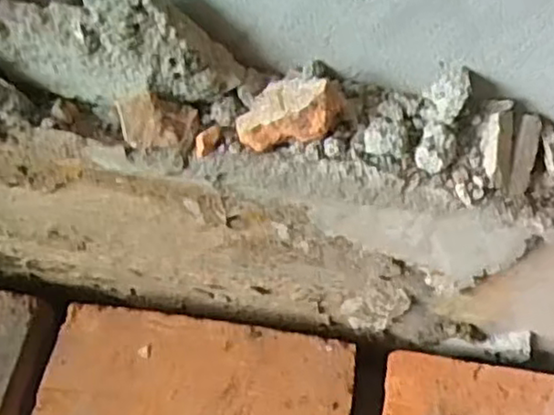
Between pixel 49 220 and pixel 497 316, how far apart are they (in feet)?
0.898

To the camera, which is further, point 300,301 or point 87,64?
point 300,301

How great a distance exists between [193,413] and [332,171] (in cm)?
20.7

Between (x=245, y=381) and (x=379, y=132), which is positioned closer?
(x=379, y=132)

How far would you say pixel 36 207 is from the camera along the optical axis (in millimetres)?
399

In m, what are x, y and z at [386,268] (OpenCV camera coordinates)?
(0.061, 0.034, 0.381)

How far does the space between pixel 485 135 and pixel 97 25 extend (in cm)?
16.5

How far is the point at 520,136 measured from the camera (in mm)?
293

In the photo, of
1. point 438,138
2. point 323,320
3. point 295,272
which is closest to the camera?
point 438,138

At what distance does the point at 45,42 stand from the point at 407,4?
143mm

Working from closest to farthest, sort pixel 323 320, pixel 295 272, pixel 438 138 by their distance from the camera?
pixel 438 138 < pixel 295 272 < pixel 323 320

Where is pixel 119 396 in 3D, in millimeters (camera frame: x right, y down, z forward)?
(-95, 114, 429)

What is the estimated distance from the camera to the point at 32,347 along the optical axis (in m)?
0.456

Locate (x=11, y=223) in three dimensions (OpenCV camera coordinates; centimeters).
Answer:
(-15.9, 1.0, 42.6)

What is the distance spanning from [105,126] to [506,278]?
22.6 centimetres

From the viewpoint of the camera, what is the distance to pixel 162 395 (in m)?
0.428

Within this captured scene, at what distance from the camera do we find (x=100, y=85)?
0.975 feet

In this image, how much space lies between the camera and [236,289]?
0.443 m

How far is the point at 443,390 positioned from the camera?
425 mm

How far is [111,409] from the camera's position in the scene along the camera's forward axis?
1.400ft

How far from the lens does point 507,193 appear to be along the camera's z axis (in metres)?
0.292

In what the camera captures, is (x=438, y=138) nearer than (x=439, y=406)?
Yes

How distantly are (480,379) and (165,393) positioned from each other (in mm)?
195
